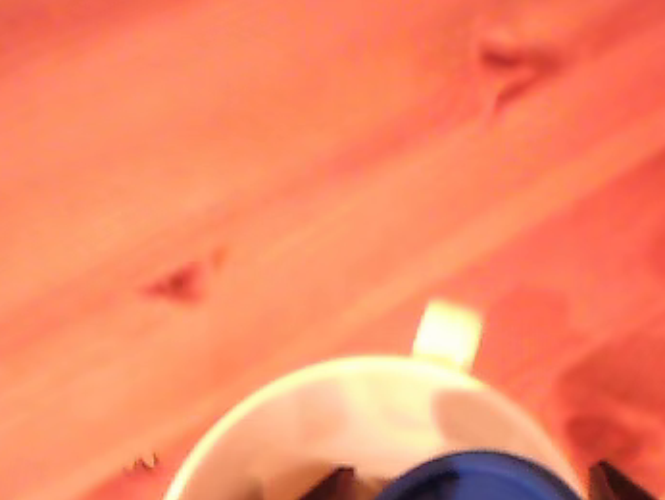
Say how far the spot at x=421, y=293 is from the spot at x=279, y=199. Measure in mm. They're about 57 mm apart.
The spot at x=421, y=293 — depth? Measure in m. Approximately 0.27 m.
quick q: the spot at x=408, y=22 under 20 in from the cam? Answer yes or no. yes
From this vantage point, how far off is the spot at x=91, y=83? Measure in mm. Roughly 312 mm.
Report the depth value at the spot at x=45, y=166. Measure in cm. Roughly 29 cm from the viewpoint.
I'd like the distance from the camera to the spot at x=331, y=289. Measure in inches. Its depth is about 11 in.
